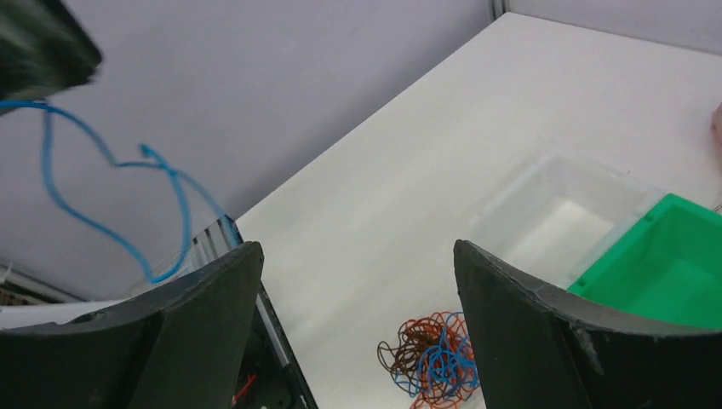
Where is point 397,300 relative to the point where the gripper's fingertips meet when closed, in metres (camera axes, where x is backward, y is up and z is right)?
(-0.323, -0.104, 0.050)

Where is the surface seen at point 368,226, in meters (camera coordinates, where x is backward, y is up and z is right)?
(-0.565, -0.031, 0.014)

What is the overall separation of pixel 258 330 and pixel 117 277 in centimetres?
35.9

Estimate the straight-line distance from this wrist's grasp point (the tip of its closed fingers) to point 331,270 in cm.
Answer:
40.4

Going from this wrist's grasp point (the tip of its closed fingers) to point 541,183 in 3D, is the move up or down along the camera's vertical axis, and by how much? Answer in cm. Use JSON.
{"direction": "up", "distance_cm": 4.3}

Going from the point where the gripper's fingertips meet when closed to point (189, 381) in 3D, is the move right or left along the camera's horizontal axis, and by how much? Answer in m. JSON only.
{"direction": "left", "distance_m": 0.038}

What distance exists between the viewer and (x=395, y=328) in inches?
17.77

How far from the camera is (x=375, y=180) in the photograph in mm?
617

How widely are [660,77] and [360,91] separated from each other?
1.573 feet

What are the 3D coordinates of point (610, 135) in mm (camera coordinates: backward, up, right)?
(-488, 93, 336)

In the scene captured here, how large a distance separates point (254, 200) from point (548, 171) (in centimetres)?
54.4

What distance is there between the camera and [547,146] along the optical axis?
518 millimetres

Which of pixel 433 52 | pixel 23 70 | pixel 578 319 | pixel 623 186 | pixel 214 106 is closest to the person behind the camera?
pixel 578 319

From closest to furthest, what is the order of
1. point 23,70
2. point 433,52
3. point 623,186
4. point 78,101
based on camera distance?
point 23,70 < point 623,186 < point 78,101 < point 433,52

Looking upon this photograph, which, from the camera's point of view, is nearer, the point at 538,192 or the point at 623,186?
the point at 623,186

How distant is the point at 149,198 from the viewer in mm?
643

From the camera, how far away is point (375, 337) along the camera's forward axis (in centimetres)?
45.4

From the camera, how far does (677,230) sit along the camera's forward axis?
34.5 cm

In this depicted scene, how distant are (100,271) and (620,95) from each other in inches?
35.44

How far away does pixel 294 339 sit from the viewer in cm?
50.0

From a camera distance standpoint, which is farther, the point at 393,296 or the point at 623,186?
the point at 393,296

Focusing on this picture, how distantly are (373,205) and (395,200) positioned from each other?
1.47 inches

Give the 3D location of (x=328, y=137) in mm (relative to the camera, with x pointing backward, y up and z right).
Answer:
(-758, 140, -63)

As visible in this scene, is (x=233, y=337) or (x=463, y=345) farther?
(x=463, y=345)

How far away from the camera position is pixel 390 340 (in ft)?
1.459

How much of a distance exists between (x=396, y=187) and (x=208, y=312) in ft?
1.656

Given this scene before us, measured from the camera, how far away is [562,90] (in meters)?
0.567
